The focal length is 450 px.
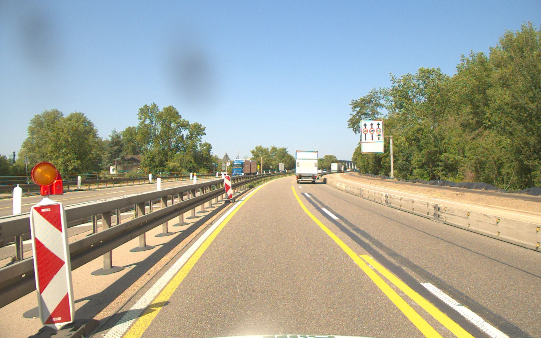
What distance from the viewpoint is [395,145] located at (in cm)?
6371

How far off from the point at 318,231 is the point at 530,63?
23.5 meters

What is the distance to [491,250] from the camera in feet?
28.4

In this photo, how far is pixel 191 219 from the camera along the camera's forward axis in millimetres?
14510

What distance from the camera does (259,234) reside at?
1058 cm

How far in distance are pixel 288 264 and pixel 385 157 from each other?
69435 mm

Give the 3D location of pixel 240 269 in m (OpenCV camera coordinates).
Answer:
(-0.51, 1.48, 6.81)

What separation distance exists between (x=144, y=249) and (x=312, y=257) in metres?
3.40

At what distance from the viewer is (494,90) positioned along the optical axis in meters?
68.2

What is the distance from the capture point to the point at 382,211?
1653cm

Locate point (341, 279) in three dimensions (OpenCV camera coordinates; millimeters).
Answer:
(920, 1494, 6292)

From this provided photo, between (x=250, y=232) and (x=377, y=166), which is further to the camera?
(x=377, y=166)

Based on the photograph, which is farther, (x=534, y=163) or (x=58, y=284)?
(x=534, y=163)

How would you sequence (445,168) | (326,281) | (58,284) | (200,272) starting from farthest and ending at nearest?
(445,168), (200,272), (326,281), (58,284)

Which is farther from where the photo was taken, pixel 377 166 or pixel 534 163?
pixel 377 166

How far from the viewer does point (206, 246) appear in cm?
883

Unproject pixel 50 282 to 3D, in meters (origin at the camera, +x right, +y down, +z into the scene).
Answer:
(-2.02, 1.00, 4.09)

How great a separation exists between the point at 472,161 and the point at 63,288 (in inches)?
1472

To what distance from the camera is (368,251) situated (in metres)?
8.47

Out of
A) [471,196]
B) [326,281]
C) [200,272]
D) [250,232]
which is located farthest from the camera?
[471,196]

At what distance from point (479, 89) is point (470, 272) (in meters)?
77.7

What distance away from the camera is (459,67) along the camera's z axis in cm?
7714

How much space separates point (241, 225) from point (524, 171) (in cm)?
2565
